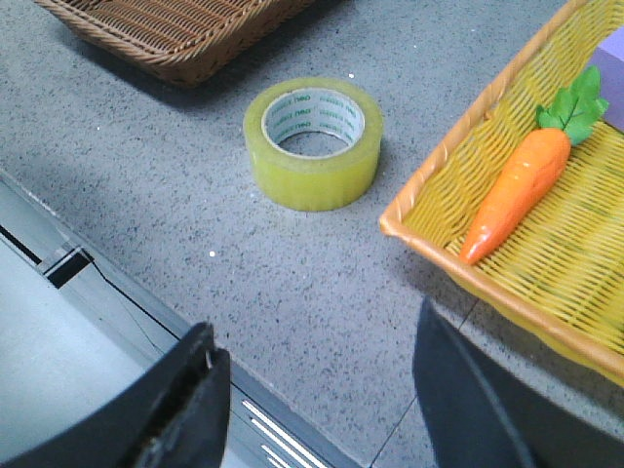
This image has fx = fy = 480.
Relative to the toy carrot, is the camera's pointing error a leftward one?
yes
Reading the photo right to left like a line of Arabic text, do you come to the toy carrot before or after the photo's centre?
before
